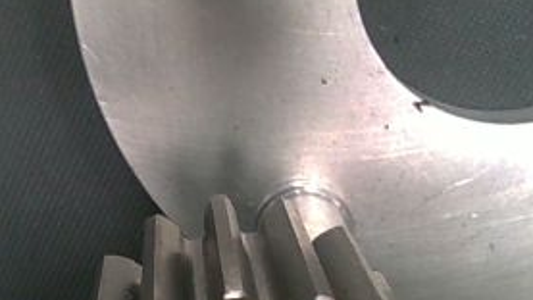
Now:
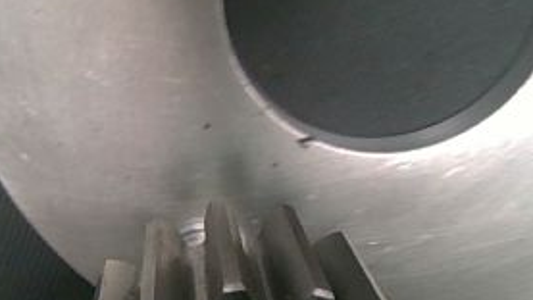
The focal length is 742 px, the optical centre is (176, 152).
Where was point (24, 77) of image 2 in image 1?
[144, 16]
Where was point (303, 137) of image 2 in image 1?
[417, 101]
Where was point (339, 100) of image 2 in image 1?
[454, 68]
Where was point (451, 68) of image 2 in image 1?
out of view
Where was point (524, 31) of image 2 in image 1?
out of view
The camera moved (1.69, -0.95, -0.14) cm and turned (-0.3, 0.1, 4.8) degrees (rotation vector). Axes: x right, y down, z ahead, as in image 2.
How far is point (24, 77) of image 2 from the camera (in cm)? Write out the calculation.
Same point in image 1: (144, 16)
Lens distortion: small
Without the rotation = (144, 16) rotated by (0.3, -0.1, -4.8) degrees = (131, 15)
Shift in x = 131 - 24 = 107 px
Pixels from centre = 131 - 176 = -45 px
Depth = (focal length * move right - pixels from centre * move ahead) / shift = (742 * 1.69 - (-45) * (-0.14)) / 107 = (1253.98 - 6.3) / 107 = 1247.68 / 107 = 11.7 cm
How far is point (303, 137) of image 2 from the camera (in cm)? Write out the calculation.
Same point in image 1: (417, 101)
Lens distortion: small
Without the rotation = (417, 101) rotated by (0.3, -0.1, -4.8) degrees = (410, 77)
Shift in x = 410 - 303 = 107 px
Pixels from centre = 410 - 176 = 234 px
Depth = (focal length * move right - pixels from centre * move ahead) / shift = (742 * 1.69 - 234 * (-0.14)) / 107 = (1253.98 - (-32.76)) / 107 = 1286.74 / 107 = 12.0 cm
